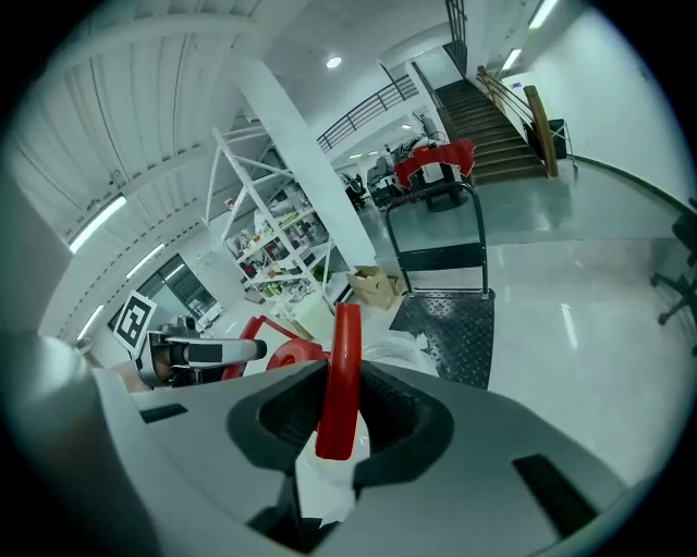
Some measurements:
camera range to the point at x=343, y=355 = 3.9 inches
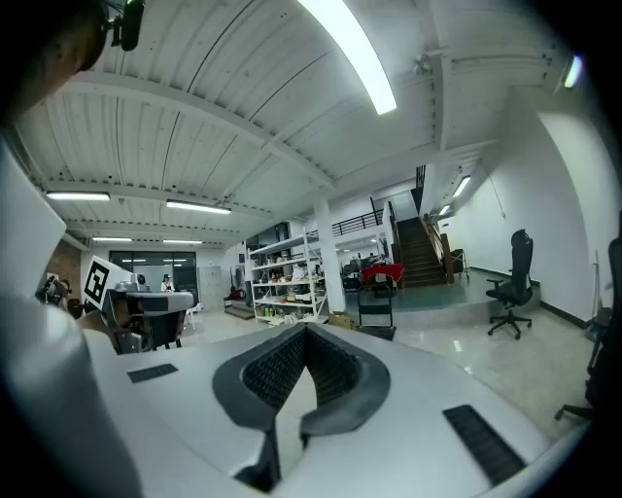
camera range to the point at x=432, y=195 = 129.8 inches
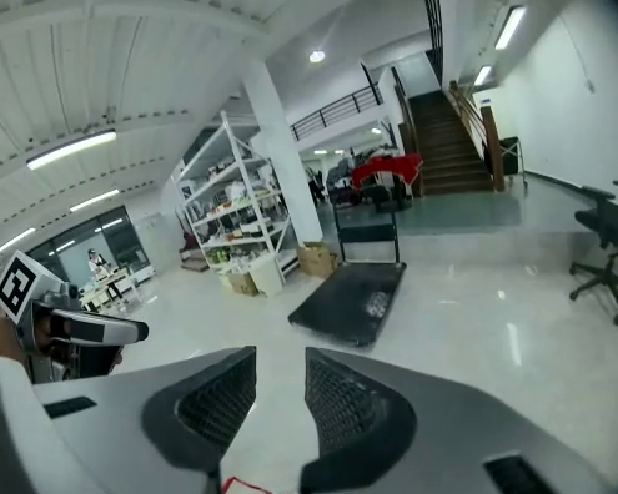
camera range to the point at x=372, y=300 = 47.5 inches
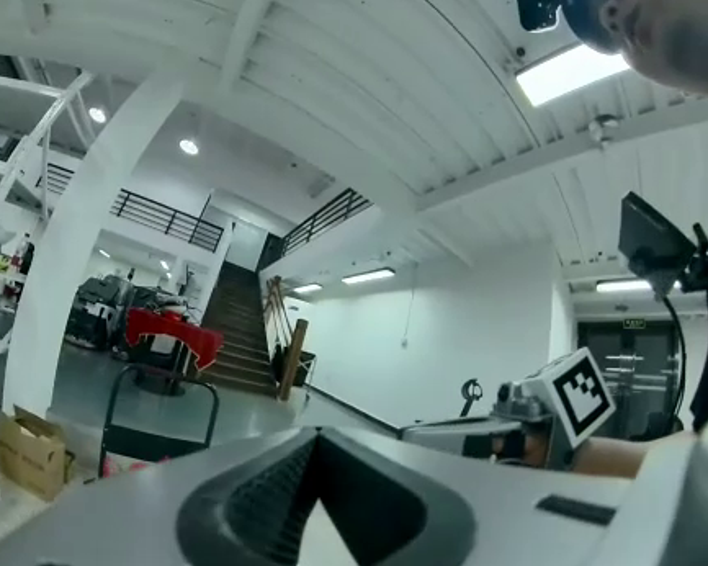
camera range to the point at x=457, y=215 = 102.9 inches
